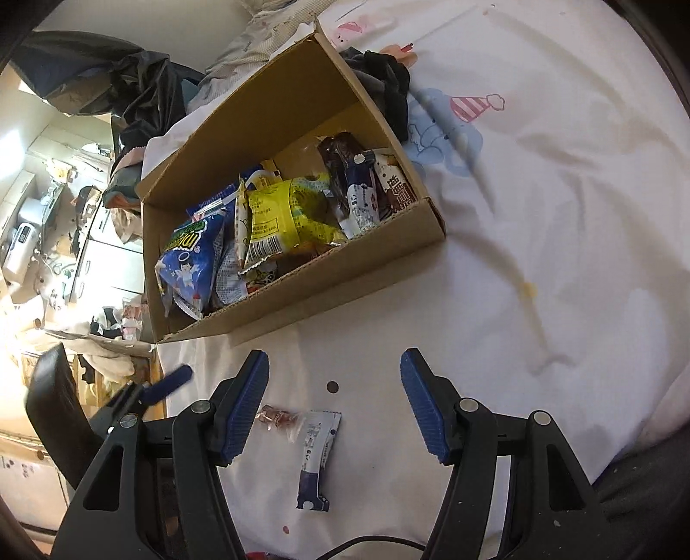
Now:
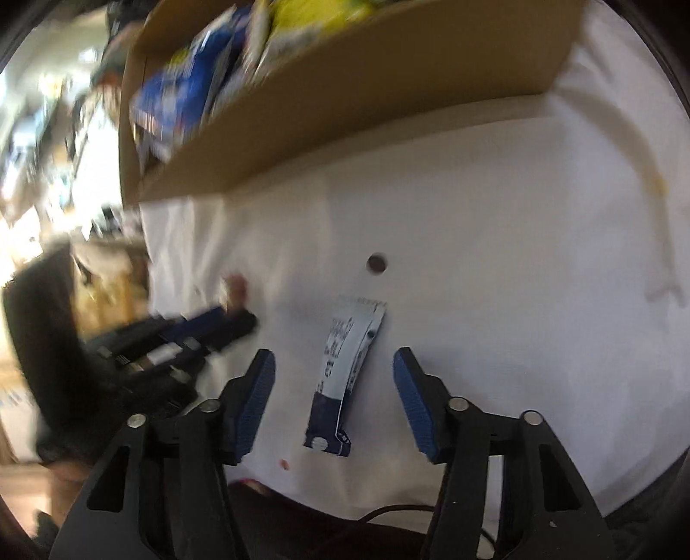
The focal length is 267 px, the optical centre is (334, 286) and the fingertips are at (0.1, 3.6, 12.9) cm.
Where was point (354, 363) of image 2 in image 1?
[324, 450]
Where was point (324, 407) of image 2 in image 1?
[308, 479]
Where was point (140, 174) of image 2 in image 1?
[165, 316]
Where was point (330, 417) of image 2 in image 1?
[313, 485]
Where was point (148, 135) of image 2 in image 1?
[171, 289]
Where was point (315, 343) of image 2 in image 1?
[298, 441]
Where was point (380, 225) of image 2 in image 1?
[332, 362]
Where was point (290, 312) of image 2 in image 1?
[279, 421]
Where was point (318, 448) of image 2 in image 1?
[307, 508]
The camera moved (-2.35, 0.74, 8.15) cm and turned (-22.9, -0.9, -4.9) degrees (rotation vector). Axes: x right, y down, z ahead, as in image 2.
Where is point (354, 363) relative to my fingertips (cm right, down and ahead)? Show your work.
In image 1: (324, 450)
Lens distortion: too large to triangulate
Depth by eye: about 13.6 cm
Right of the camera = (x - centre x) * depth / focal length = (354 - 334) * 13.6 / 267 = 1.0 cm
Down from the camera = (y - centre y) * depth / focal length = (363 - 286) * 13.6 / 267 = 3.9 cm
From the fingertips = (right, down, depth) - fingertips = (1.0, 3.9, 13.6) - (0.1, 3.6, 12.9) = (0.9, 0.3, 0.7) cm
Is that point where the fingertips would close? maybe
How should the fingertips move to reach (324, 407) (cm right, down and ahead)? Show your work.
In image 1: (308, 479)
Lens distortion: too large to triangulate
Depth by eye: about 13.2 cm
Right of the camera: about -0.5 cm
Down from the camera: about 6.5 cm
From the fingertips = (right, down, depth) - fingertips = (-0.5, 6.5, 13.2) - (0.1, 3.6, 12.9) = (-0.6, 2.9, 0.3) cm
Is that point where the fingertips would close? no
